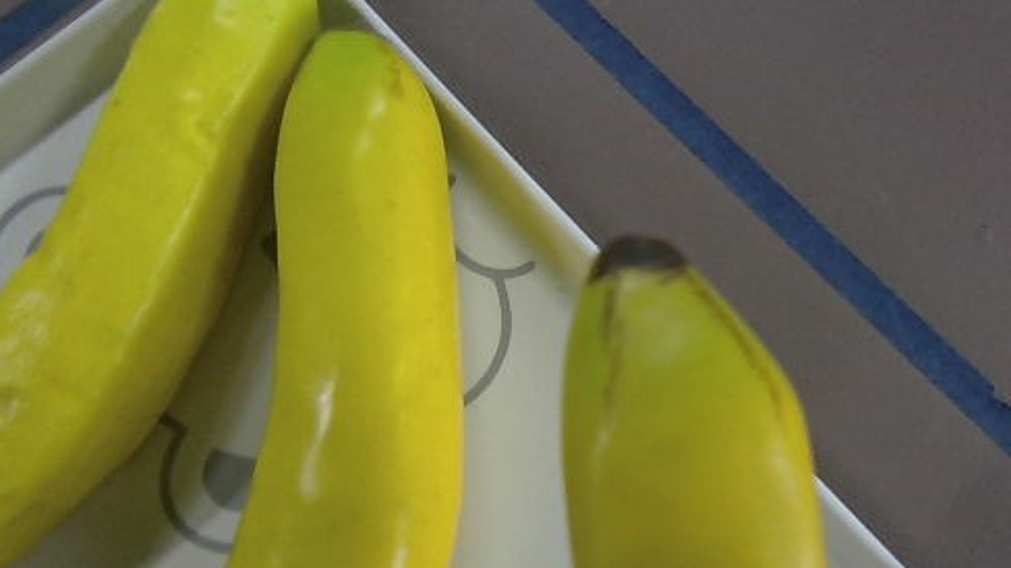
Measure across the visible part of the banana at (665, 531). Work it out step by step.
Physical size ≈ 3.4 cm
Edges: (573, 544), (817, 510)
Size in pixels = sqrt((817 - 573)^2 + (544 - 510)^2) = 246 px
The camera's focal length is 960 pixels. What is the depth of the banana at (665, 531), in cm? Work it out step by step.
Distance = focal length * physical size / size in pixels = 960 * 3.4 / 246 = 13.3 cm
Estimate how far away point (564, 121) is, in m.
0.241
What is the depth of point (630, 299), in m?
0.139
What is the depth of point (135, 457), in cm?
21.9
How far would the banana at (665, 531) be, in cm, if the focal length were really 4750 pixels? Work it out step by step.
Distance = focal length * physical size / size in pixels = 4750 * 3.4 / 246 = 65.7 cm
